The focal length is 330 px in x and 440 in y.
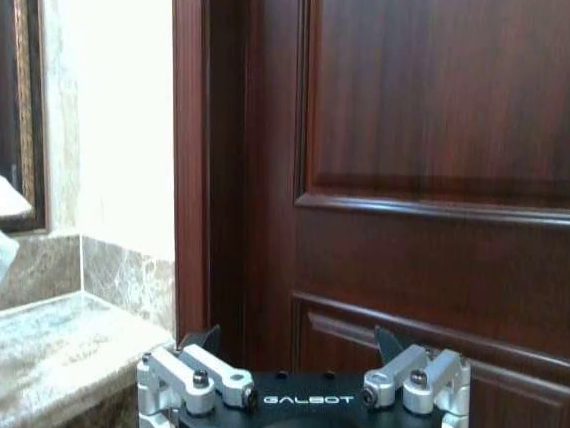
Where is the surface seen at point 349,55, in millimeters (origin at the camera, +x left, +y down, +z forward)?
(-101, -186, 516)

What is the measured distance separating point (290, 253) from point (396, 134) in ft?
0.76

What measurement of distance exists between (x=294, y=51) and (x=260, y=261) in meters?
0.29

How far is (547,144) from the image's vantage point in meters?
0.38

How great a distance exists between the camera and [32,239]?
0.70 meters

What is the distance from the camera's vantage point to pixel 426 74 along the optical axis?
454 mm

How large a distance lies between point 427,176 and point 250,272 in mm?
345

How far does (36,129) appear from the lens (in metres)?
0.70

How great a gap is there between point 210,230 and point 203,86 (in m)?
0.18

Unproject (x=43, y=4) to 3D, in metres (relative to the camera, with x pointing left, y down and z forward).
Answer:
(0.532, -0.346, 0.721)

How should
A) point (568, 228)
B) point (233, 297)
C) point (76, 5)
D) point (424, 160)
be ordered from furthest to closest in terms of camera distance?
point (76, 5)
point (233, 297)
point (424, 160)
point (568, 228)

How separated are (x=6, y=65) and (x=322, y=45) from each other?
64.9 cm

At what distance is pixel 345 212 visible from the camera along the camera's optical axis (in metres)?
0.52

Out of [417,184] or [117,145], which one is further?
[117,145]

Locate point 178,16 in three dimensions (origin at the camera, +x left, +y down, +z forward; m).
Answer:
(0.171, -0.239, 0.530)

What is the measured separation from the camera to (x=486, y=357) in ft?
1.37

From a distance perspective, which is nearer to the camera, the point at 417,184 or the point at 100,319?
the point at 417,184

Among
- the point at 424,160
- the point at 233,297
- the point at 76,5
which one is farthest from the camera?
the point at 76,5

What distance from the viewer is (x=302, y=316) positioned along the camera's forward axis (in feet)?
1.87

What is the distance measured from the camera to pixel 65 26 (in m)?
0.75

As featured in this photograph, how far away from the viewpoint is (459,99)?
0.43m

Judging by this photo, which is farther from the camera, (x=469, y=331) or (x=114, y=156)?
(x=114, y=156)

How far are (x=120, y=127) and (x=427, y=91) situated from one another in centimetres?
58.4
